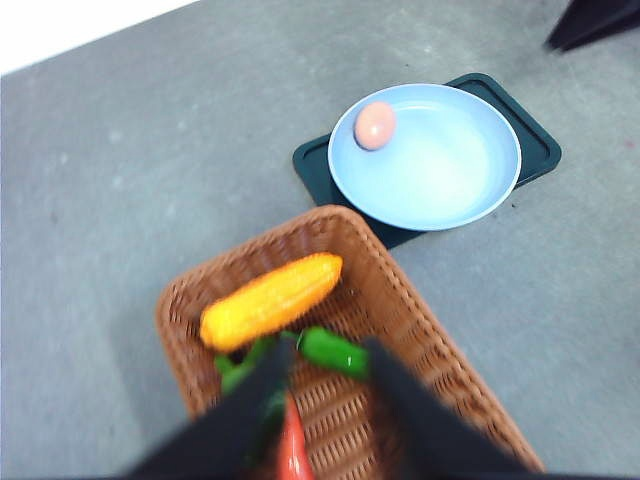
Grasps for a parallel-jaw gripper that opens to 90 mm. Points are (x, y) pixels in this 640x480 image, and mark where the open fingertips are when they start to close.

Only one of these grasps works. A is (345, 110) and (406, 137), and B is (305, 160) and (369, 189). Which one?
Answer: A

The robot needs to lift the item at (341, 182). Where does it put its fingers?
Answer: [[326, 139], [401, 130]]

